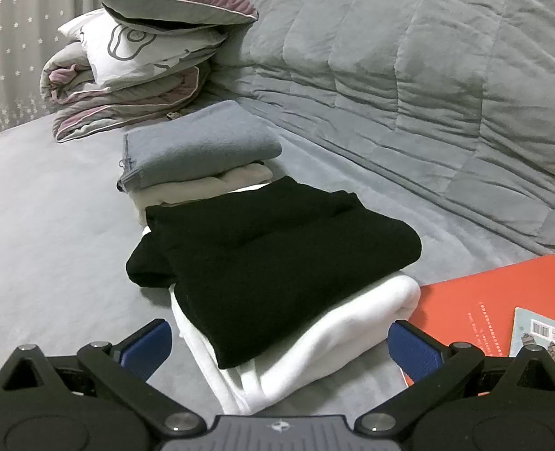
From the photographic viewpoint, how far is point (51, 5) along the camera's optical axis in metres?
1.537

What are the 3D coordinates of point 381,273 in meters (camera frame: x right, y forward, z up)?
(0.078, 0.243, -0.036)

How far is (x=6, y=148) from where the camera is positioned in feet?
2.675

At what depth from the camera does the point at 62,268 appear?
33.8 cm

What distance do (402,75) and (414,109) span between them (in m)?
0.055

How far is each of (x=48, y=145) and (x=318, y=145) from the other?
759mm

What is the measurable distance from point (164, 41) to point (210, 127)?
1.788 ft

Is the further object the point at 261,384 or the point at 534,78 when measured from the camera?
the point at 534,78

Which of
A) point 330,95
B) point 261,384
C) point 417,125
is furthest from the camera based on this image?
point 330,95

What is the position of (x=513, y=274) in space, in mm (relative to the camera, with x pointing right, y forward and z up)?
(250, 288, -48)

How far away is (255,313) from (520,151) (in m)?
0.386

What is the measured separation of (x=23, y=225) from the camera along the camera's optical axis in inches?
16.49

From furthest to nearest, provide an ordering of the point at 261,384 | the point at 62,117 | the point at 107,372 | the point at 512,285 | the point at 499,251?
1. the point at 62,117
2. the point at 499,251
3. the point at 512,285
4. the point at 261,384
5. the point at 107,372

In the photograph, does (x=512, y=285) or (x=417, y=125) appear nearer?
(x=512, y=285)

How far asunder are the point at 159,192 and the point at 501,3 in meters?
0.539

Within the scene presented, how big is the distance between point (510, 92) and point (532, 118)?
0.043 metres

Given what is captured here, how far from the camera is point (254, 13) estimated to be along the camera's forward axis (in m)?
0.748

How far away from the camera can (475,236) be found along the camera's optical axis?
1.185ft

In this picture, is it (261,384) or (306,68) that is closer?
(261,384)

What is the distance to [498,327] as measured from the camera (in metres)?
0.253

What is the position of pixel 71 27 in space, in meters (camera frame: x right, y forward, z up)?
(-0.737, 0.880, 0.730)

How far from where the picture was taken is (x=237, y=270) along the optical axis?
23.4cm

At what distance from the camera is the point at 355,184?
0.479 m
